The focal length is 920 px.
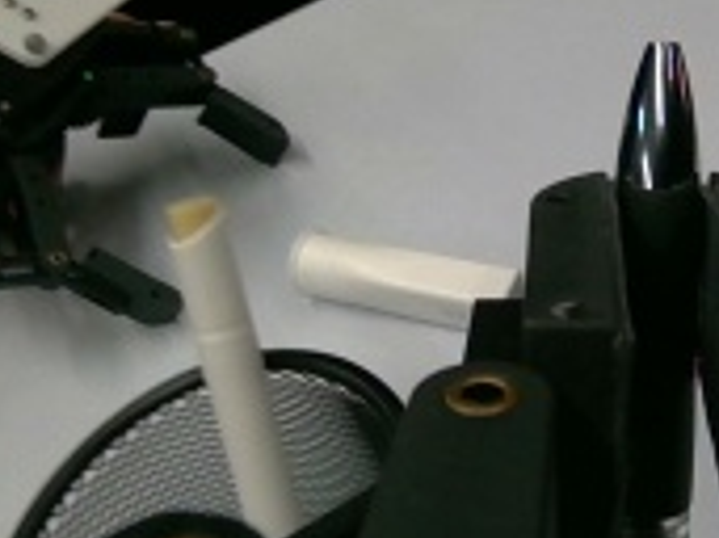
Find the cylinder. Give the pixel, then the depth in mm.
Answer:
(401, 279), 336 mm

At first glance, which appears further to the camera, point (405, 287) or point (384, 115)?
point (384, 115)

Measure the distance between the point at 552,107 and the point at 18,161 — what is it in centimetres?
21.6

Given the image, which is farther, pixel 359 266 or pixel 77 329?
pixel 77 329

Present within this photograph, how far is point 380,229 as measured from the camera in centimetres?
38.9

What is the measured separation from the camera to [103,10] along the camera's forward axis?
350 mm

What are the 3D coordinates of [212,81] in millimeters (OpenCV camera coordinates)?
(-64, -84, 426)

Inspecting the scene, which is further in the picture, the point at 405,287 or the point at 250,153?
the point at 250,153

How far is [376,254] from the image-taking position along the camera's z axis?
0.346 m

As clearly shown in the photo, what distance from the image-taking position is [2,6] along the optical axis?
333 mm

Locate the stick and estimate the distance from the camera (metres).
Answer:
[229, 350], 0.212 metres

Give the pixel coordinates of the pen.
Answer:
(658, 128)

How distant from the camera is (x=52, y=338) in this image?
16.10 inches

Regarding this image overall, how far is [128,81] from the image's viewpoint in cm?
40.9

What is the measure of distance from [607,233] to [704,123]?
31.0 centimetres

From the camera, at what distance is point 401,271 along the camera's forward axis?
1.110ft

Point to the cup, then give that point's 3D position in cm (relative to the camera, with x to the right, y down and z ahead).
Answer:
[98, 506], at (-5.7, 5.3, 23.1)

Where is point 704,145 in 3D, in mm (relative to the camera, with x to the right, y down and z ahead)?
(142, -50, 357)

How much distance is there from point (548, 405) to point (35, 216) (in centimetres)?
33.3

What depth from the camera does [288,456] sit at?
0.225 metres

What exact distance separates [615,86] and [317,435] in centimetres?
24.1
